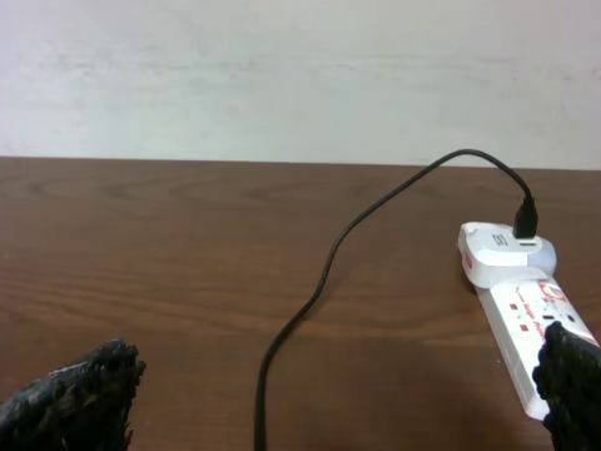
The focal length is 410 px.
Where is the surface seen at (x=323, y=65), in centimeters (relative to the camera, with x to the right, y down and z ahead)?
(3.2, -21.6, 54.7)

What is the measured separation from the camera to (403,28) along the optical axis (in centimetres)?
51.2

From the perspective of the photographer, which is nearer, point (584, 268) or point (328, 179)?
point (584, 268)

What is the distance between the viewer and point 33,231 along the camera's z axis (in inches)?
18.77

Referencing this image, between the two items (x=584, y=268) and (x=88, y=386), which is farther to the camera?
(x=584, y=268)

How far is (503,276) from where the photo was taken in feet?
1.05

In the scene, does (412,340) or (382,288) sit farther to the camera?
(382,288)

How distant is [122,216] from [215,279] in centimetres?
18.6

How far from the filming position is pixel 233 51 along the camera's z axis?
21.70 inches

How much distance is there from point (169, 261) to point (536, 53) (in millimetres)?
520

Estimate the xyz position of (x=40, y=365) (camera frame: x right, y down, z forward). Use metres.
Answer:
(-0.191, 0.103, 0.311)

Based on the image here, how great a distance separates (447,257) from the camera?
405mm

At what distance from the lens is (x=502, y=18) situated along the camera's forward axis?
493mm

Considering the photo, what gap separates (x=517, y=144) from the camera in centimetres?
57.3

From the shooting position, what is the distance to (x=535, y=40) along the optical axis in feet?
1.65

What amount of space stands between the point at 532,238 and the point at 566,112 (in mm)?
329

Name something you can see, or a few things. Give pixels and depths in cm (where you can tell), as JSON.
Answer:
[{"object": "socket", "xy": [517, 282], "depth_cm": 32.0}, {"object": "charger cable", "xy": [329, 256]}, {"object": "pale wall", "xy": [306, 75], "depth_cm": 55.6}]

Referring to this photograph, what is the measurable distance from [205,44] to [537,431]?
555 mm
